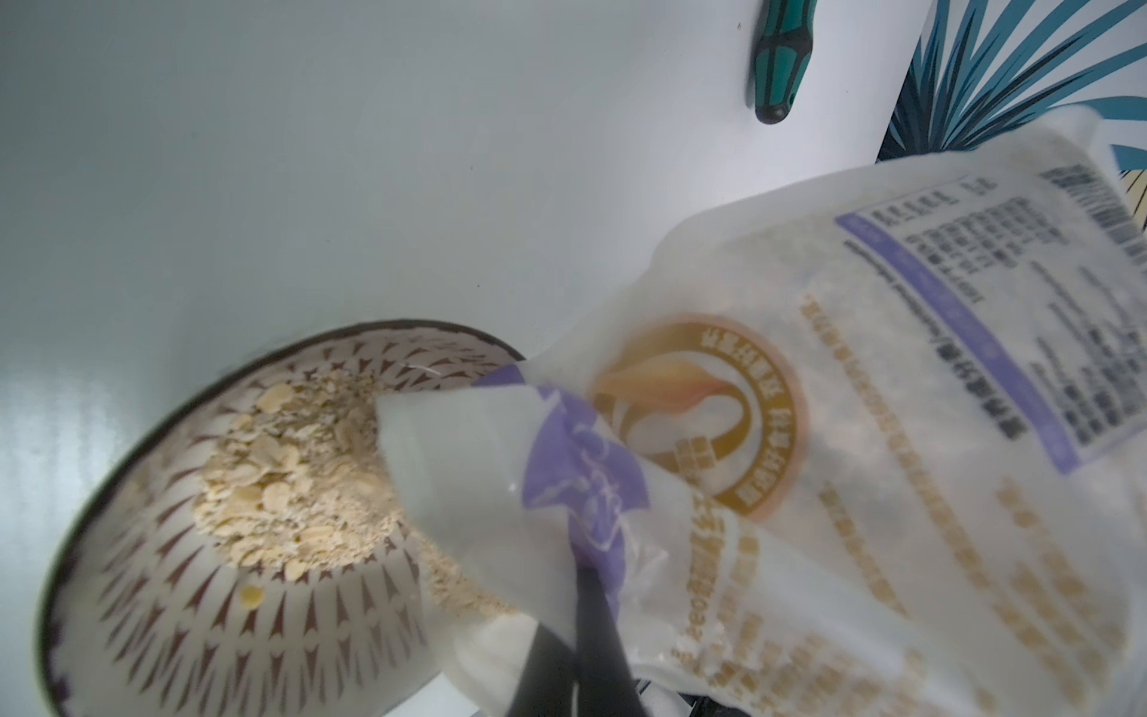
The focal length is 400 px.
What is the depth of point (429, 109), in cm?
12.9
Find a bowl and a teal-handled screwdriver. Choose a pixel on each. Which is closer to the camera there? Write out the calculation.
Bowl: pixel (153, 646), depth ≈ 8.8 cm
Teal-handled screwdriver: pixel (782, 51), depth ≈ 23.0 cm
Comparison: 8.8 < 23.0
Answer: bowl
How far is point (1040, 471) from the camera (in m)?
0.063
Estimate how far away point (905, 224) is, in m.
0.088
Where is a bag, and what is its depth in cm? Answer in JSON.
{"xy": [830, 444], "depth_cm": 7.5}
